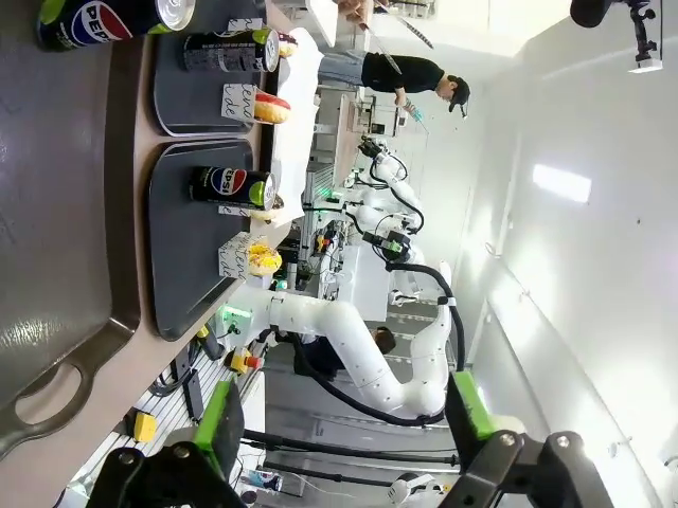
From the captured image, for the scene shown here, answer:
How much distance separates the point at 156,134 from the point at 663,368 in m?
2.201

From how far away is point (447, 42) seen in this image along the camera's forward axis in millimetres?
3186

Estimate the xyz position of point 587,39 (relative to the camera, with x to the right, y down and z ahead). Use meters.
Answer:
(1.730, -1.678, 1.980)

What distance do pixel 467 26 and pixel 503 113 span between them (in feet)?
3.191

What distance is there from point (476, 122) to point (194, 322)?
4231mm

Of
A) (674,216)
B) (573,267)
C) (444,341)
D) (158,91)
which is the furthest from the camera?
(573,267)

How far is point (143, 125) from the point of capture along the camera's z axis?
0.355 m

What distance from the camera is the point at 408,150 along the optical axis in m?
4.257

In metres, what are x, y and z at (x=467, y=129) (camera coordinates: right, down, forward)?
(1.396, -1.651, 4.026)

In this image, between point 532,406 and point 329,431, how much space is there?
1.912 meters

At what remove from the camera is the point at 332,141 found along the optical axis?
2.424m

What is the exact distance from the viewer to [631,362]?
5.508 feet

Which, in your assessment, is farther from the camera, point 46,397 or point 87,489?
point 87,489

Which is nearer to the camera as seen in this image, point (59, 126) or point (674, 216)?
point (59, 126)

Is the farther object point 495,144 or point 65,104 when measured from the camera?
point 495,144

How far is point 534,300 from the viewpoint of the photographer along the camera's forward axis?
2847 millimetres

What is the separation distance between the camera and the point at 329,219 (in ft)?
9.222

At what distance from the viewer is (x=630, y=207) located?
5.799 ft

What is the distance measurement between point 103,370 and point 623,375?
2.358m

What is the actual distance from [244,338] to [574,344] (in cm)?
220.4

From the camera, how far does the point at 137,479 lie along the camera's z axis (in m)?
0.077

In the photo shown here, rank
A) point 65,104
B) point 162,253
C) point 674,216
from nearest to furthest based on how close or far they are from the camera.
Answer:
point 65,104 → point 162,253 → point 674,216

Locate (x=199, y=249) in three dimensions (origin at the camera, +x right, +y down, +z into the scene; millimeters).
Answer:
(-224, -38, 558)
